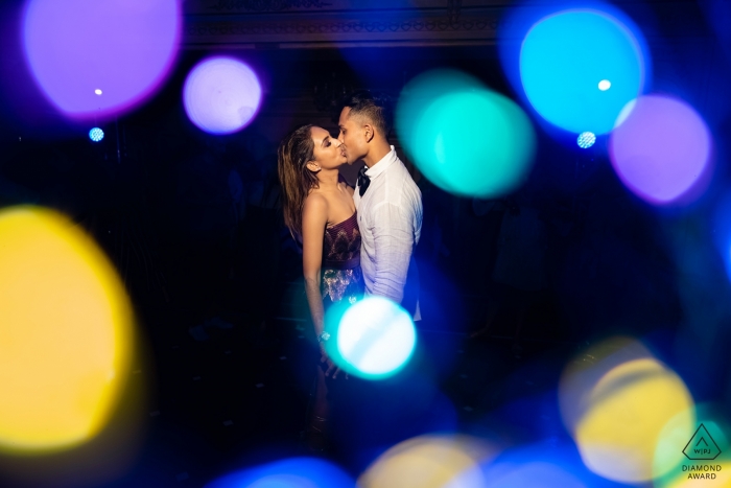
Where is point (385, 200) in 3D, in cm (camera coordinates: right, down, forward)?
(8, -18, 189)

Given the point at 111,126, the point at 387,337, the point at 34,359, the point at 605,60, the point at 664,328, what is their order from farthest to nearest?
1. the point at 111,126
2. the point at 605,60
3. the point at 664,328
4. the point at 34,359
5. the point at 387,337

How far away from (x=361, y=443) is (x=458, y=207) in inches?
170

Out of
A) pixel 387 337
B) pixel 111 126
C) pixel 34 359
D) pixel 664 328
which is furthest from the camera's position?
pixel 111 126

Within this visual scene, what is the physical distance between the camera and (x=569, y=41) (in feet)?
19.1

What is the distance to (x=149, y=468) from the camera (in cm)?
256

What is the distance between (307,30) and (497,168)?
3.14 metres

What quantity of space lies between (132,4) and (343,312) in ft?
20.4

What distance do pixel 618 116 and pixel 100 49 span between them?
7.23 metres

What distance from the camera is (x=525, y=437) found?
2.86 m

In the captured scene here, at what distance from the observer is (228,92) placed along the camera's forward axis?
6996 mm

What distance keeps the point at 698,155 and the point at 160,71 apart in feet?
23.5

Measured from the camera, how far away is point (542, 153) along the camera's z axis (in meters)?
6.38

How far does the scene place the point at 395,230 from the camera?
1.89 m

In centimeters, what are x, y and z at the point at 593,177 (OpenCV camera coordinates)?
(302, -88, 606)

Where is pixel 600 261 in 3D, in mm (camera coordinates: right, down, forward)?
(2344, 177, 4559)

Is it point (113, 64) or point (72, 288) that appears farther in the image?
point (113, 64)

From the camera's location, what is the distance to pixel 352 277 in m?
2.40

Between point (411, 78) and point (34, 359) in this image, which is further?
point (411, 78)

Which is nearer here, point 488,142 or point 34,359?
point 34,359

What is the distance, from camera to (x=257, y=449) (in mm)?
2725

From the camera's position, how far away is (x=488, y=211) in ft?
15.2

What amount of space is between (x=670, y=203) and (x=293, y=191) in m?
4.73
